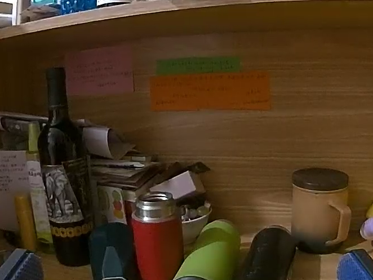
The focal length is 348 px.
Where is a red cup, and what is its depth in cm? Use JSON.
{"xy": [157, 242], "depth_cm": 40.2}
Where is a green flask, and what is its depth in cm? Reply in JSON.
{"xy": [205, 270], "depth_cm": 36.4}
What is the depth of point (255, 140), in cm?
57.6
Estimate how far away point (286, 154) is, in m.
0.565
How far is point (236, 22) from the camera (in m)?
0.439
